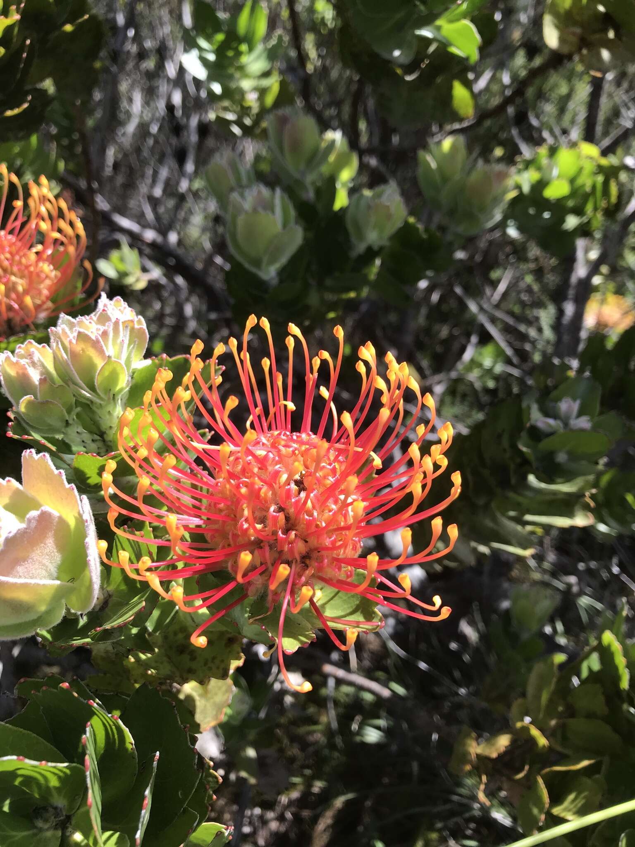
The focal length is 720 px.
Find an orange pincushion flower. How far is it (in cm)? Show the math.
Location: (282, 488)
Endpoints: (104, 490), (460, 485)
Span in the image = √((460 - 104)² + (490 - 485)²) = 356 px
Actual span ≈ 10.4 cm
Distance from the camera = focal length · actual span / span in the image = 720 · 10.4 / 356 = 21.0 cm
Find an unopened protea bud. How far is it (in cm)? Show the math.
Location: (99, 350)
Endpoints: (72, 391), (129, 306)
Span in the image = √((129 - 72)² + (391 - 306)²) = 102 px
Actual span ≈ 2.9 cm
Distance from the camera = focal length · actual span / span in the image = 720 · 2.9 / 102 = 20.5 cm
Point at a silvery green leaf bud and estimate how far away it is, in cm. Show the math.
Location: (262, 230)
Endpoints: (254, 185), (272, 278)
Span in the image = √((272 - 254)² + (278 - 185)²) = 95 px
Actual span ≈ 4.1 cm
Distance from the camera = focal length · actual span / span in the image = 720 · 4.1 / 95 = 31.1 cm
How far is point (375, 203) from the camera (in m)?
0.333
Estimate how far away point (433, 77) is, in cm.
35.8
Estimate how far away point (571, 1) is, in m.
0.337
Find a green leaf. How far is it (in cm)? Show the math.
Location: (172, 760)
Endpoints: (146, 685), (179, 843)
Span in the image = √((179 - 146)² + (843 - 685)²) = 161 px
Actual span ≈ 4.5 cm
Distance from the camera = focal length · actual span / span in the image = 720 · 4.5 / 161 = 20.1 cm
